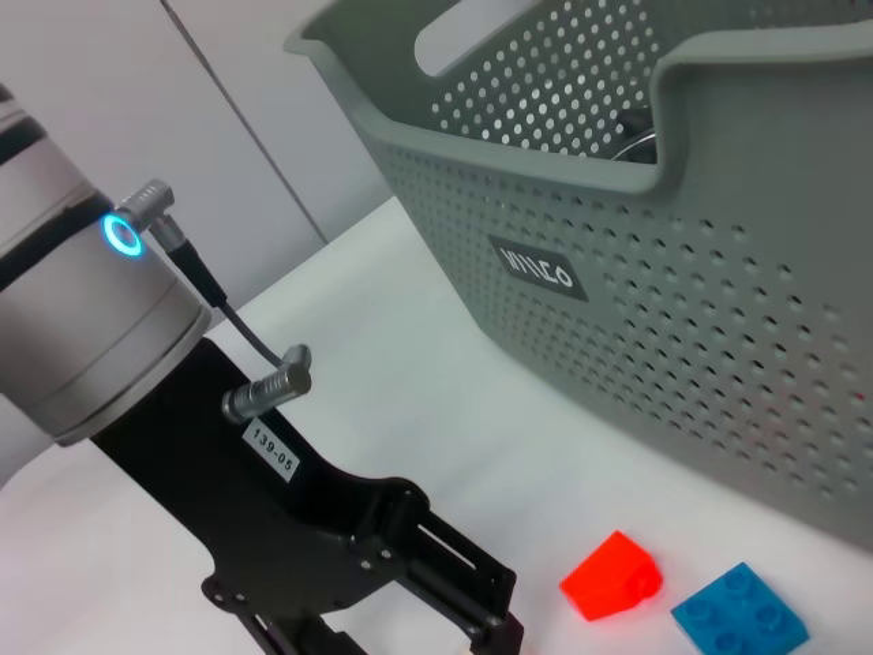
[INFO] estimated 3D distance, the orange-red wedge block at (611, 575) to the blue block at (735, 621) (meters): 0.045
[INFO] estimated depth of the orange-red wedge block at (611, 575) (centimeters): 29.7
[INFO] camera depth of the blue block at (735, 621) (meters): 0.270
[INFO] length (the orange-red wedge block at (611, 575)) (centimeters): 3.3
